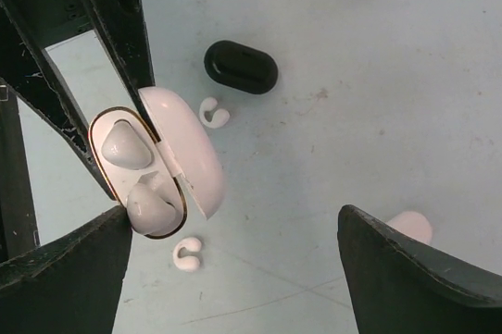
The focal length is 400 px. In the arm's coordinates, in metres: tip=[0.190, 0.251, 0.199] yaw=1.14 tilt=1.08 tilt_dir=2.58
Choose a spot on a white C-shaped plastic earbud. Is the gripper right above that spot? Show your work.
White C-shaped plastic earbud: at (186, 263)
Where the gripper would land: (180, 228)
Gap right in the picture ≈ 0.004 m
Gap up in the picture ≈ -0.028 m
Picture right, in the arm's axes = (cos(yaw), sin(yaw)) = (cos(1.14), sin(1.14)) = (0.418, 0.909)
Picture up, in the arm's axes = (-sin(yaw), cos(yaw)) = (-0.909, 0.418)
Move = gap right · picture right + gap up · picture up = 0.004 · (0.418, 0.909) + (-0.028) · (-0.909, 0.418) = (0.027, -0.008) m
Goal = tip + move = (0.190, 0.251) + (0.027, -0.008) = (0.217, 0.243) m
Distance to move = √(0.027² + (-0.008)²) = 0.028 m
Lined up (within 0.02 m)? 0.028 ≥ 0.02, so no
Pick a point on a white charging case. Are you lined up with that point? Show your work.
White charging case: at (183, 161)
Where the gripper would land: (180, 228)
Gap right in the picture ≈ -0.020 m
Gap up in the picture ≈ 0.017 m
Picture right, in the arm's axes = (cos(yaw), sin(yaw)) = (cos(1.14), sin(1.14)) = (0.418, 0.909)
Picture up, in the arm's axes = (-sin(yaw), cos(yaw)) = (-0.909, 0.418)
Move = gap right · picture right + gap up · picture up = -0.020 · (0.418, 0.909) + 0.017 · (-0.909, 0.418) = (-0.024, -0.011) m
Goal = tip + move = (0.190, 0.251) + (-0.024, -0.011) = (0.166, 0.240) m
Distance to move = √((-0.024)² + (-0.011)²) = 0.026 m
Lined up (within 0.02 m)? 0.026 ≥ 0.02, so no
